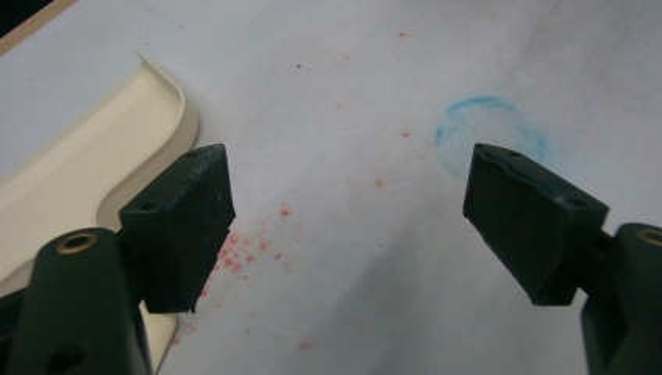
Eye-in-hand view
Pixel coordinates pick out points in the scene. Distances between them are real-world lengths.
The point at <22, 103> and the point at <334, 289> sit about 29cm from each other.
The depth of the point at <623, 130> is 14cm.
Out of the point at <633, 260> and the point at <180, 97>, the one further from the camera is the point at <180, 97>.
From where the picture was taken, the point at <334, 289> is about 14cm away.
The distance separating the point at <366, 35> and the point at <623, 130> is roughly 14cm.
The distance between the lens and the point at <22, 103> is 26cm.
The nearer to the camera, of the point at <211, 278> and the point at <366, 35>, is the point at <211, 278>.
The Euclidean distance from the point at <211, 278> to the point at <180, 97> measures 10cm.
